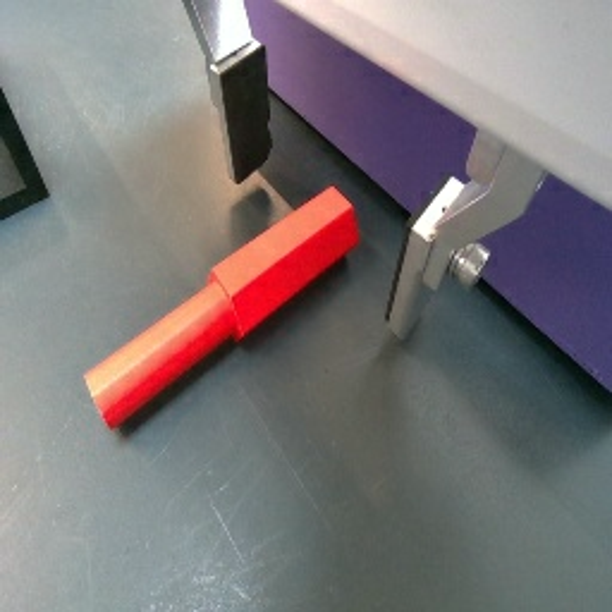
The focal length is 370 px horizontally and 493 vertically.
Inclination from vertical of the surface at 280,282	32°
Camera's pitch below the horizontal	52°
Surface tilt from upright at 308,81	0°
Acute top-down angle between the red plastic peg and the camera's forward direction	46°
